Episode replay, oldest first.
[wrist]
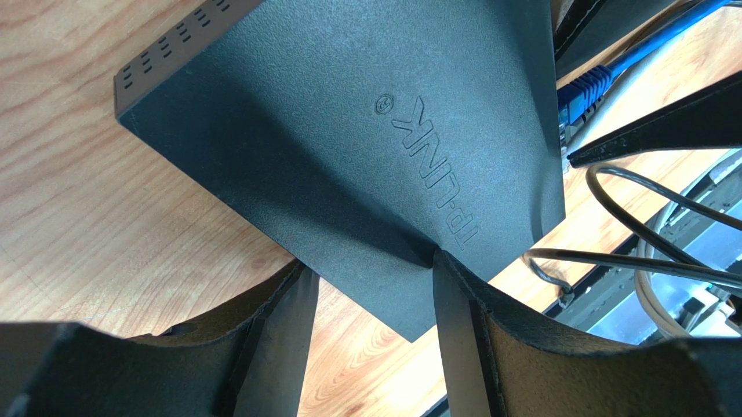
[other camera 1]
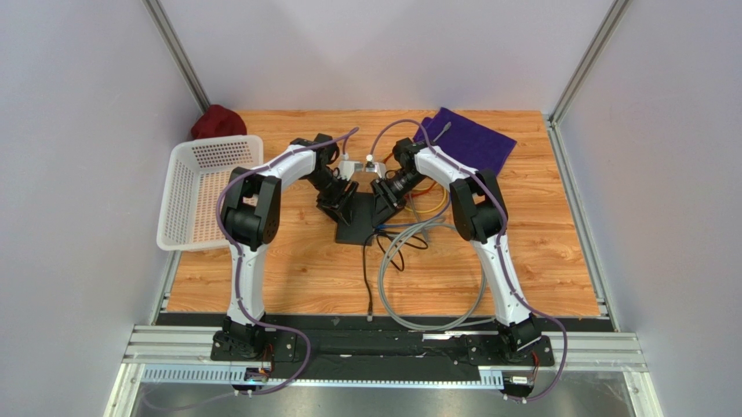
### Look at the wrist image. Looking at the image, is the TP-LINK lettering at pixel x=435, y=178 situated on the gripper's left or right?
right

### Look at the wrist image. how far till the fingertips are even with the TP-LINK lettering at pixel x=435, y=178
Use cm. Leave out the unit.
0.5

